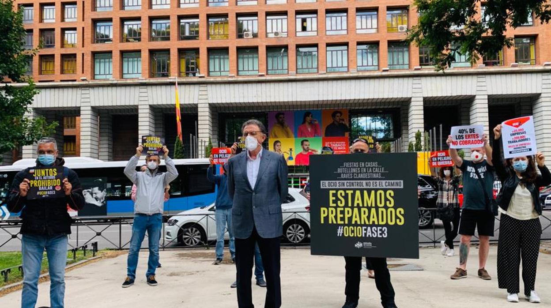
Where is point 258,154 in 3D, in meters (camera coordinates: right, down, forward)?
(-0.19, 0.00, 4.88)

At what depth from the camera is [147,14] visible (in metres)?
37.0

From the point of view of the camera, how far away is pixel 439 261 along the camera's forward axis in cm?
888

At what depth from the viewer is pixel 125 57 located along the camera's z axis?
37500 mm

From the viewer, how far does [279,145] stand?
3675 centimetres

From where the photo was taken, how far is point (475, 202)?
6.81m

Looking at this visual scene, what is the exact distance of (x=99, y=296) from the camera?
627cm

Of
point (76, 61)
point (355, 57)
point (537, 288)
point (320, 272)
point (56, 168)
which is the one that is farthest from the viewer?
point (76, 61)

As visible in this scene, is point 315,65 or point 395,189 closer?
point 395,189

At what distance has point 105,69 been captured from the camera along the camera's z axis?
38.1 meters

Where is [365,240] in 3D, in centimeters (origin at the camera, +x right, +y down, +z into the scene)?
(103, 99, 510)

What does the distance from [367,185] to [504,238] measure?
6.74 feet

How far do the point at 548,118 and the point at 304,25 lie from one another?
20.1m

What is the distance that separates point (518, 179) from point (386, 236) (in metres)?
2.01

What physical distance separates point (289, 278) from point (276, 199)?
291cm

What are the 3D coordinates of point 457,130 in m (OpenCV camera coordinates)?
(2.87, -0.37, 7.02)

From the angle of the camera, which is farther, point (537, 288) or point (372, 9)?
point (372, 9)

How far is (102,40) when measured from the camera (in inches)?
1510

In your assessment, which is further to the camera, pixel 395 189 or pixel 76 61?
pixel 76 61

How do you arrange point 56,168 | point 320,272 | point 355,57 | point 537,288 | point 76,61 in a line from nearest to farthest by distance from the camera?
point 56,168 → point 537,288 → point 320,272 → point 355,57 → point 76,61

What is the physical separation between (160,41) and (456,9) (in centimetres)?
2990

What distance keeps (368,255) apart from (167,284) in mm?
3531

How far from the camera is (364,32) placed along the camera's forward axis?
119ft
